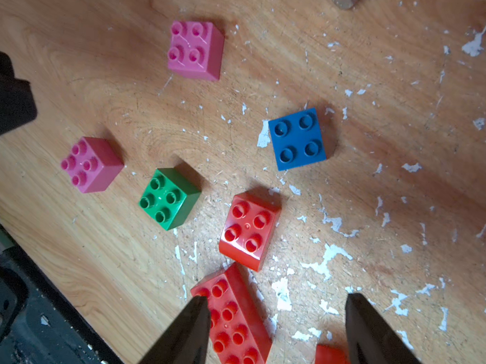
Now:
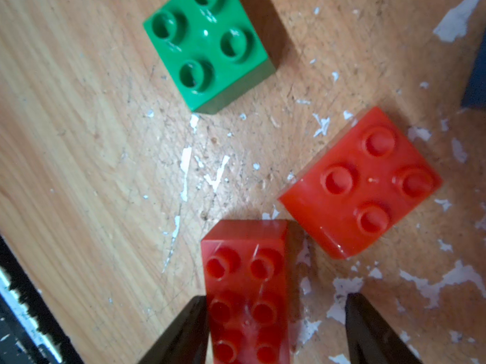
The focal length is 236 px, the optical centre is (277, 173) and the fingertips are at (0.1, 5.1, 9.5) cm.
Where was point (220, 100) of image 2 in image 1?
[179, 219]
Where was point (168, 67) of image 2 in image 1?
[152, 217]
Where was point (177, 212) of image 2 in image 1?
[182, 282]
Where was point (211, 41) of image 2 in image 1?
[163, 200]
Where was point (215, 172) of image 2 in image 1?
[193, 252]
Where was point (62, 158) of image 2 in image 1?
[122, 278]
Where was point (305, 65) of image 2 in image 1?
[212, 184]
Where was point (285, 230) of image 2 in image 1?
[235, 269]
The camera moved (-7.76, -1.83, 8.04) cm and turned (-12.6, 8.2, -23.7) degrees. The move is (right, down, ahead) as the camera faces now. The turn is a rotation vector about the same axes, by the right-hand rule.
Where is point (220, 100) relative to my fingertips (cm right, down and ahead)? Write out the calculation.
In image 1: (179, 219)
Lens distortion: small
Corrected for the turn = (179, 219) rotated by (12.6, -8.2, 23.7) degrees = (137, 116)
Shift in x = 137 − 220 = -83 px
Pixels from centre = 137 − 277 = -140 px
Depth = (focal length × move right − pixels from centre × move ahead) / shift = (236 × (-7.76) − (-140) × 8.04) / (-83) = (-1831.36 − (-1125.6)) / (-83) = -705.76 / (-83) = 8.5 cm
Right of the camera ≈ -2.0 cm
Down from the camera ≈ -2.4 cm
From the fingertips = (right, down, depth) − fingertips = (-2.0, -2.4, 8.5) − (0.1, 5.1, 9.5) = (-2.1, -7.5, -1.0) cm
Is that point where the fingertips would close? no
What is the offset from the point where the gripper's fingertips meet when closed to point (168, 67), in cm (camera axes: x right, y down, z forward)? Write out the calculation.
In image 1: (152, 217)
Lens distortion: small
Corrected for the turn = (152, 217) rotated by (12.6, -8.2, 23.7) degrees = (107, 101)
Shift in x = 107 − 168 = -61 px
Pixels from centre = 107 − 277 = -170 px
Depth = (focal length × move right − pixels from centre × move ahead) / shift = (236 × (-7.76) − (-170) × 8.04) / (-61) = (-1831.36 − (-1366.8)) / (-61) = -464.56 / (-61) = 7.6 cm
Right of the camera ≈ -3.5 cm
Down from the camera ≈ -3.2 cm
From the fingertips = (right, down, depth) − fingertips = (-3.5, -3.2, 7.6) − (0.1, 5.1, 9.5) = (-3.6, -8.3, -1.9) cm
Is that point where the fingertips would close? no
